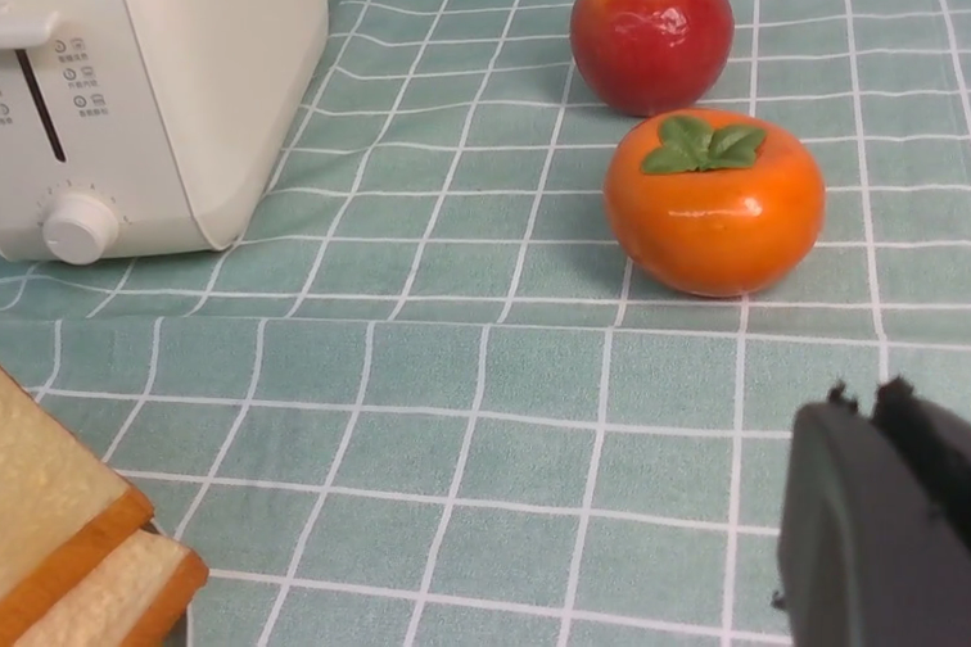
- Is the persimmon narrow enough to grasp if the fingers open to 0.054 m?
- no
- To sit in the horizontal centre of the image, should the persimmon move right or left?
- left
